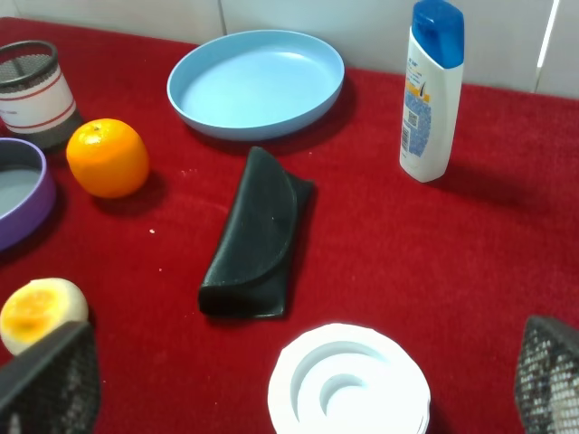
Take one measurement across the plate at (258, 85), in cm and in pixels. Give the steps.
Real size ≈ 20.4 cm
Edges: (167, 91), (343, 79)
Size in pixels = √((343 - 167)² + (91 - 79)²) = 176 px
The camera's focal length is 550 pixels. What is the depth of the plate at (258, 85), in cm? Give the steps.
Distance from the camera = focal length · real size / size in pixels = 550 · 20.4 / 176 = 63.8 cm
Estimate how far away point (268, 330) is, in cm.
44.4
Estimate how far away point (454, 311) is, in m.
0.44
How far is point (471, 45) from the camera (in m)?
0.63
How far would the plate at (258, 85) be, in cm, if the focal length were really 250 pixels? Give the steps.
Distance from the camera = focal length · real size / size in pixels = 250 · 20.4 / 176 = 29.0 cm
